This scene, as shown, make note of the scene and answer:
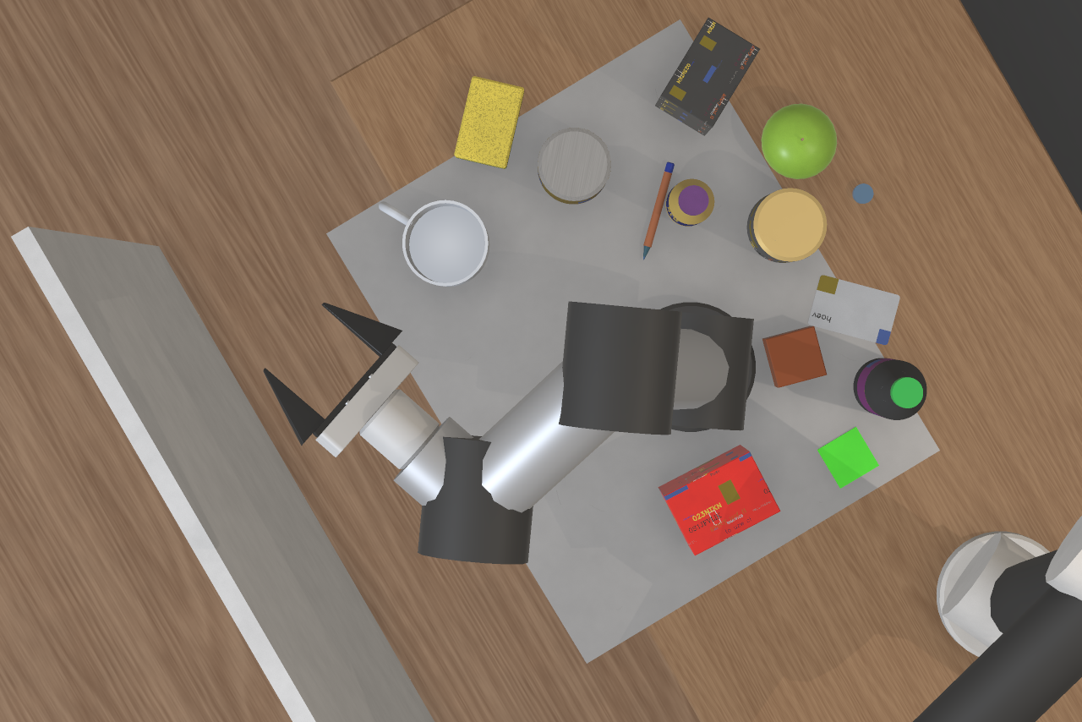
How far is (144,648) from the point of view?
13.828ft

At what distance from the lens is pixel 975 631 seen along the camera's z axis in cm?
316.4

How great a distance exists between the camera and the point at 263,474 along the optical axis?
3.896 m

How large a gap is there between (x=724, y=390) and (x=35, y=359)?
1407 millimetres

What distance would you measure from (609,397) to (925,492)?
24.43 inches

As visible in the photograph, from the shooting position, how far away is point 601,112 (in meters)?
3.289

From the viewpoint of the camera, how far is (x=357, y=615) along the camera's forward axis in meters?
4.027

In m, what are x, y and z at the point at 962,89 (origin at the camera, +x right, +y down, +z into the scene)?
(0.438, -0.282, 3.289)

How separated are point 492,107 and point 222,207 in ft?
3.348

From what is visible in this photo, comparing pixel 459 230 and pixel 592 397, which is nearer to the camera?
pixel 592 397

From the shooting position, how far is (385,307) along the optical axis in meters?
3.293

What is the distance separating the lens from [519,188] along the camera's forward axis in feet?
10.796

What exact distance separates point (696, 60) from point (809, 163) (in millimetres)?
182

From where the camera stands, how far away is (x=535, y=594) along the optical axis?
13.824ft

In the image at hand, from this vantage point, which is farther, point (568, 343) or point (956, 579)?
point (956, 579)

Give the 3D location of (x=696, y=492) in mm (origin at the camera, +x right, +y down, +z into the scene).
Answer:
(155, 131, 3144)
